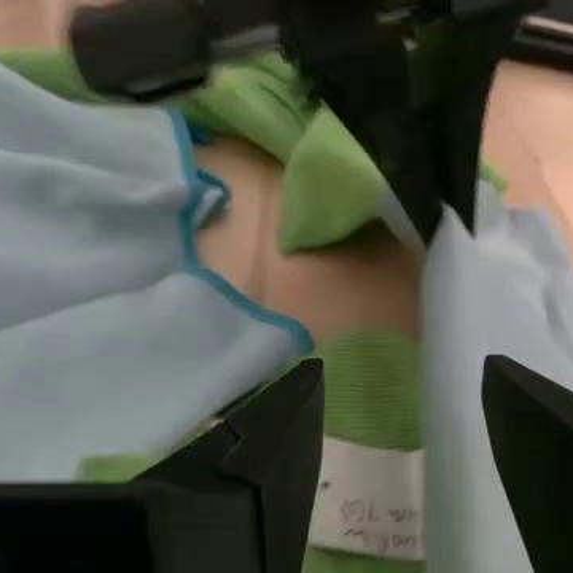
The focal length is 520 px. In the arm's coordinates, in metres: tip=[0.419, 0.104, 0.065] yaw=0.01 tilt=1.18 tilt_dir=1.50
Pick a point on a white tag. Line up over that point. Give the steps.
White tag: at (370, 498)
Spot straight below the gripper: (343, 514)
Error right in the image ~ 0.009 m
Error up in the image ~ 0.006 m
Image right, in the arm's axes = (cos(yaw), sin(yaw)) = (cos(0.01), sin(0.01)) = (1.000, 0.010)
Image up, in the arm's axes = (-sin(yaw), cos(yaw)) = (-0.010, 1.000)
Move = error right * image right + error up * image up = 0.009 * (1.000, 0.010) + 0.006 * (-0.010, 1.000) = (0.009, 0.006) m
Target = tip + move = (0.419, 0.104) + (0.009, 0.006) = (0.428, 0.110) m
Length of the move = sqrt(0.009**2 + 0.006**2) = 0.011 m
Lined up already (within 0.02 m)? 0.011 < 0.02, so yes
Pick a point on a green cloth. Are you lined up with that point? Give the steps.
Green cloth: at (252, 105)
Spot straight below the gripper: (343, 514)
Error right in the image ~ -0.059 m
Error up in the image ~ 0.210 m
Image right, in the arm's axes = (cos(yaw), sin(yaw)) = (cos(0.01), sin(0.01)) = (1.000, 0.010)
Image up, in the arm's axes = (-sin(yaw), cos(yaw)) = (-0.010, 1.000)
Move = error right * image right + error up * image up = -0.059 * (1.000, 0.010) + 0.210 * (-0.010, 1.000) = (-0.061, 0.209) m
Target = tip + move = (0.419, 0.104) + (-0.061, 0.209) = (0.358, 0.313) m
Length of the move = sqrt((-0.061)**2 + 0.209**2) = 0.218 m
Lined up (within 0.02 m)? 0.218 >= 0.02, so no
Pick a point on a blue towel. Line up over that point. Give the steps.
Blue towel: at (51, 343)
Spot straight below the gripper: (343, 514)
Error right in the image ~ -0.099 m
Error up in the image ~ 0.041 m
Image right, in the arm's axes = (cos(yaw), sin(yaw)) = (cos(0.01), sin(0.01)) = (1.000, 0.010)
Image up, in the arm's axes = (-sin(yaw), cos(yaw)) = (-0.010, 1.000)
Move = error right * image right + error up * image up = -0.099 * (1.000, 0.010) + 0.041 * (-0.010, 1.000) = (-0.099, 0.040) m
Target = tip + move = (0.419, 0.104) + (-0.099, 0.040) = (0.320, 0.144) m
Length of the move = sqrt((-0.099)**2 + 0.040**2) = 0.107 m
Lined up already (within 0.02 m)? 0.107 >= 0.02, so no
